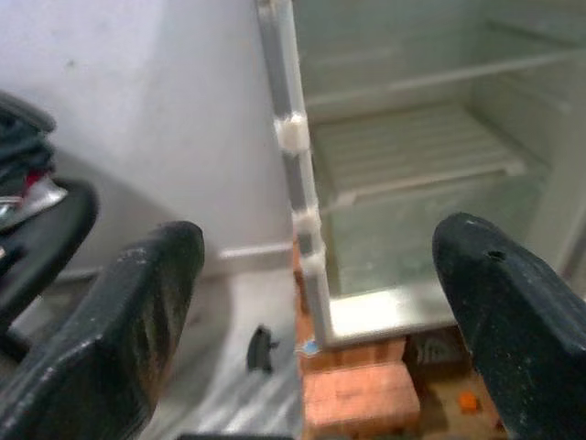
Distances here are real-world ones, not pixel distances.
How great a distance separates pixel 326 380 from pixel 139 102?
72.1 centimetres

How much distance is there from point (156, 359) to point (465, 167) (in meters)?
0.61

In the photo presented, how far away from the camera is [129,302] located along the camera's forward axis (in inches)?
2.44

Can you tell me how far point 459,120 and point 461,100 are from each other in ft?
0.29

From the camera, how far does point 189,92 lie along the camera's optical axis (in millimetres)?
839

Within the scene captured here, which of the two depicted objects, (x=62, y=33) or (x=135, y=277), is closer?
(x=135, y=277)

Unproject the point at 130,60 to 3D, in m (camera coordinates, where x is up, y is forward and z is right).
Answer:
(0.340, 0.800, -0.352)

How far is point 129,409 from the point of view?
0.07 meters

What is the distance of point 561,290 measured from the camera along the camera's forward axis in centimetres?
6.3

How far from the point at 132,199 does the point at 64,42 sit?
379 mm

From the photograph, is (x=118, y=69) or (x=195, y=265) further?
(x=118, y=69)

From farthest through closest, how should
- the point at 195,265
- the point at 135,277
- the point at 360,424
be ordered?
the point at 360,424 → the point at 195,265 → the point at 135,277

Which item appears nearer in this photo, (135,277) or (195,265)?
(135,277)

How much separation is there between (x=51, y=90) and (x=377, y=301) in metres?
0.83

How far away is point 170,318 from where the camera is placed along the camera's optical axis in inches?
3.08

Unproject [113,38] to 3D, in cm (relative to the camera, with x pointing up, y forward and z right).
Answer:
(37.5, 77.5, -37.7)

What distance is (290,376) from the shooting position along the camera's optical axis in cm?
87.9

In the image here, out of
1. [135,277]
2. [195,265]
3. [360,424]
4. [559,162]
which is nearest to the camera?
[135,277]

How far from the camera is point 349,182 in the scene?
1.986 ft

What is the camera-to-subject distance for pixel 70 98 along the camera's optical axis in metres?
0.84

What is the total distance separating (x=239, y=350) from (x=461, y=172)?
677 mm

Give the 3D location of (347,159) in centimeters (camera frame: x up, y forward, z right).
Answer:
(10.7, 66.0, 9.3)

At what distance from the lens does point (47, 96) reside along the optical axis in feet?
2.73
